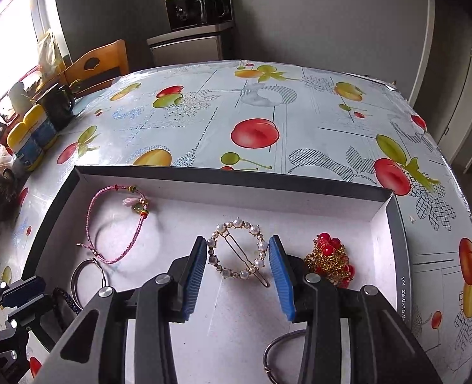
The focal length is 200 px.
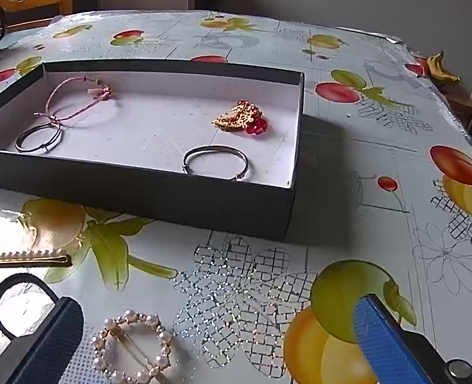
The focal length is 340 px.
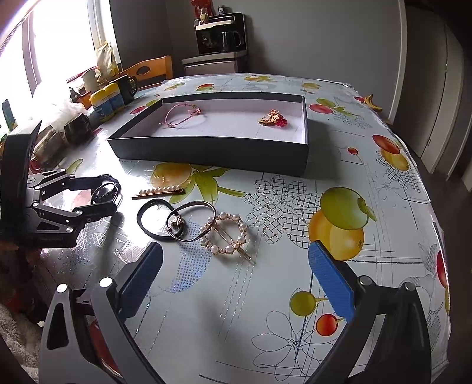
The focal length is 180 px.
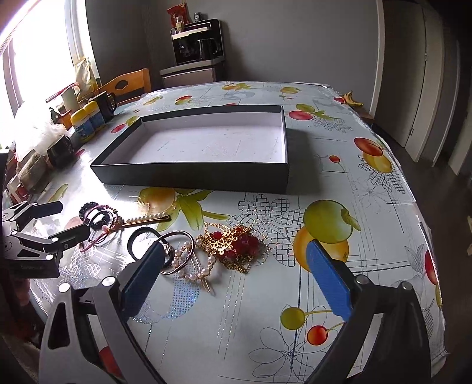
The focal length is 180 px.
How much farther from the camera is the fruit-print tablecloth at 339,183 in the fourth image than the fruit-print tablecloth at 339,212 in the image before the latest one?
4.6 cm

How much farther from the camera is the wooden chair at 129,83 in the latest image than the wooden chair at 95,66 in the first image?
21.3 cm

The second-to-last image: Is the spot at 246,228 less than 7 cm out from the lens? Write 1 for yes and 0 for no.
0

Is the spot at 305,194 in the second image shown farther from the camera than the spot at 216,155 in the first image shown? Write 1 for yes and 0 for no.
1

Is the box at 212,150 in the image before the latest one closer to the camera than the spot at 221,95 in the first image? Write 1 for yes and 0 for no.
1

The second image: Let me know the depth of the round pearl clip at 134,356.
14.3 cm

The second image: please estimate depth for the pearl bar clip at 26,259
17.7 cm

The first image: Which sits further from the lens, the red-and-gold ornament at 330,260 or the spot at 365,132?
the spot at 365,132

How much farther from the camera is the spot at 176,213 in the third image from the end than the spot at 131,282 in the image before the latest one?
13.3 cm

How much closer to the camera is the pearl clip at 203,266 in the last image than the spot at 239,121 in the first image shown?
8.5 cm

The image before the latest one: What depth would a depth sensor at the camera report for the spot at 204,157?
20.9 cm

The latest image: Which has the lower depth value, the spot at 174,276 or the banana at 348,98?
the spot at 174,276

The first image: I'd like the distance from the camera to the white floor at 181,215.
15.5 cm

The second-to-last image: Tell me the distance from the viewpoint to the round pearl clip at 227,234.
14.9 cm

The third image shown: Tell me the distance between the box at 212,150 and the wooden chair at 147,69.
91.8 cm

